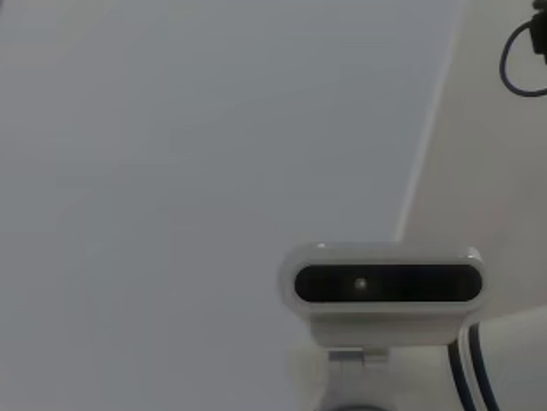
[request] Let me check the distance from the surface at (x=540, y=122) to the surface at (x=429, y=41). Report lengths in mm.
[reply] 1086 mm
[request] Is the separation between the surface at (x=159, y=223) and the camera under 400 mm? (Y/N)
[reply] N
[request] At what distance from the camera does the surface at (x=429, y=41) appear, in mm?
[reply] 936 mm
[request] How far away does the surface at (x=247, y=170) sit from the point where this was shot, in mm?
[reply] 942 mm
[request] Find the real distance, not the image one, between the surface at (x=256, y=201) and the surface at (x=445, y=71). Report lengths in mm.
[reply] 199 mm
